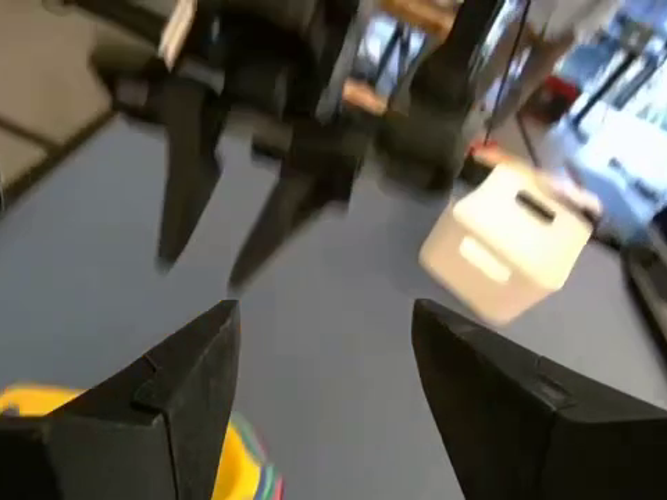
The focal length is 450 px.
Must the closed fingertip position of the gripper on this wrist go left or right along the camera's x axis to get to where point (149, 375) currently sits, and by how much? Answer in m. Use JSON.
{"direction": "left", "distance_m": 0.030}

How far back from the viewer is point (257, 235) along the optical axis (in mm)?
198

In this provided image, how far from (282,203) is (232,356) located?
114mm

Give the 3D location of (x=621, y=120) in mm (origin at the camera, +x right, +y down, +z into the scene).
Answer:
(2744, -1242, 4544)

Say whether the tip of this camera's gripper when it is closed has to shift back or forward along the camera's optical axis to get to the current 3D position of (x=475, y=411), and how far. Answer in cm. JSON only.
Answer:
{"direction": "back", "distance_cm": 2.9}

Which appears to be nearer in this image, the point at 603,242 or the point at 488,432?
the point at 488,432

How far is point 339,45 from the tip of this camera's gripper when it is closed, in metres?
0.14

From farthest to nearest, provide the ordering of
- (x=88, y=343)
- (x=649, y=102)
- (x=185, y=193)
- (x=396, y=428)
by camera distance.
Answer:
(x=649, y=102), (x=396, y=428), (x=88, y=343), (x=185, y=193)

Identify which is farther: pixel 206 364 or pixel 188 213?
pixel 188 213

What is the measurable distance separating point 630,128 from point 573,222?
483.8 centimetres

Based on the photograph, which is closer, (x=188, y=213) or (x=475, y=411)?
(x=475, y=411)

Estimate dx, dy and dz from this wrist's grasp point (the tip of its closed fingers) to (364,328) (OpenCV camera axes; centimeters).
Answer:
(2.6, 5.3, 31.3)

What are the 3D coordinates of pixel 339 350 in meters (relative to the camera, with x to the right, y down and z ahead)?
(0.005, 0.086, 0.393)

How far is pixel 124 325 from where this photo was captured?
1.066 feet

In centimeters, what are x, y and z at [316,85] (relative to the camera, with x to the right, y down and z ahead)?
(-0.8, -7.5, 20.7)

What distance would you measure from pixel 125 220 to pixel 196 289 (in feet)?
0.31

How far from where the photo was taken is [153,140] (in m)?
0.49

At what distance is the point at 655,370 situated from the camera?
1.873 feet

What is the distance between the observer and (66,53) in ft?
6.47

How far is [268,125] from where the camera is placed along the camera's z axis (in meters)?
0.22

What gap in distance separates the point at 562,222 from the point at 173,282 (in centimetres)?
47.0

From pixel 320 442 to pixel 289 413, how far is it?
3.0 cm

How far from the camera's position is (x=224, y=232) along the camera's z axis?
43.3 cm

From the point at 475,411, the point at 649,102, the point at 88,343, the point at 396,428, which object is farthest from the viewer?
the point at 649,102

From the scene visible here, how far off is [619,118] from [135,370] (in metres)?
5.41

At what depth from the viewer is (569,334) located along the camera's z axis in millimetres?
551

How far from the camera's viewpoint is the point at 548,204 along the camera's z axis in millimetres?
614
